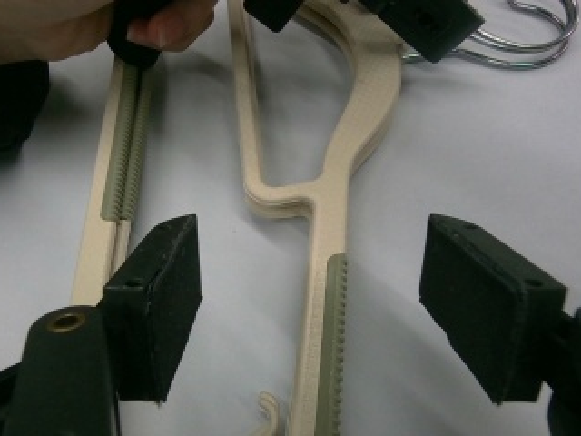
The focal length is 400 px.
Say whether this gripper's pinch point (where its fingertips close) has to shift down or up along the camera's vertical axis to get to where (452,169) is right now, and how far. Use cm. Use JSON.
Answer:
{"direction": "up", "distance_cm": 2.4}

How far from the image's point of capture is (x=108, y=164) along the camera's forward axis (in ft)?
0.507

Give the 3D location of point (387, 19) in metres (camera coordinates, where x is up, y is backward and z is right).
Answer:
(0.076, -0.152, 0.037)

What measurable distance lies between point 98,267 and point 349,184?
3.60 inches

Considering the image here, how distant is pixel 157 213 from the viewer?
0.151m

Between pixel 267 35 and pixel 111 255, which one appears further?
pixel 267 35

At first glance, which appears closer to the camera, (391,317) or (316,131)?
(391,317)

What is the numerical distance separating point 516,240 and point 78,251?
0.489 ft

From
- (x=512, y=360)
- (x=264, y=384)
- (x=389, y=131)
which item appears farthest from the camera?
(x=389, y=131)

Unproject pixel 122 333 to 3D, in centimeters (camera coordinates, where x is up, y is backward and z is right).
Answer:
(-2.0, -6.6, -2.9)

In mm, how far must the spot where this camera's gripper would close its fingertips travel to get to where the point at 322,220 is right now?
20

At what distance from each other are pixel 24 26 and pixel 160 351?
0.137 meters

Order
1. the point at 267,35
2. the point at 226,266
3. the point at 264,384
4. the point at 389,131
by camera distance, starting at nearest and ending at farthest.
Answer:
the point at 264,384 < the point at 226,266 < the point at 389,131 < the point at 267,35

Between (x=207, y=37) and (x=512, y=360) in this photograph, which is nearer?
(x=512, y=360)

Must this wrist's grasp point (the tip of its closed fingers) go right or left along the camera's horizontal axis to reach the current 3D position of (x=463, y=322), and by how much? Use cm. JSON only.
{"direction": "right", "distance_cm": 3.0}

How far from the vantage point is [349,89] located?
0.177m

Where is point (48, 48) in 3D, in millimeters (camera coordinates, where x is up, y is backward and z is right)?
(66, -148, -94)

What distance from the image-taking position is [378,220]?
14.0cm

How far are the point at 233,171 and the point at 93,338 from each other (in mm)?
107

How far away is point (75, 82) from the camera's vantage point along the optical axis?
20.2 cm

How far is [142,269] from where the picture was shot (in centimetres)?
7.2

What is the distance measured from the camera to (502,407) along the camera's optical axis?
10.6 centimetres

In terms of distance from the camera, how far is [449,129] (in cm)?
15.9

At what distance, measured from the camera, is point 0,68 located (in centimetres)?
16.5

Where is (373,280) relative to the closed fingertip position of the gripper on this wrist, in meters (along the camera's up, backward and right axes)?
(-0.014, -0.016, 0.022)

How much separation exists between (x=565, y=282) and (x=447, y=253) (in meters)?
0.064
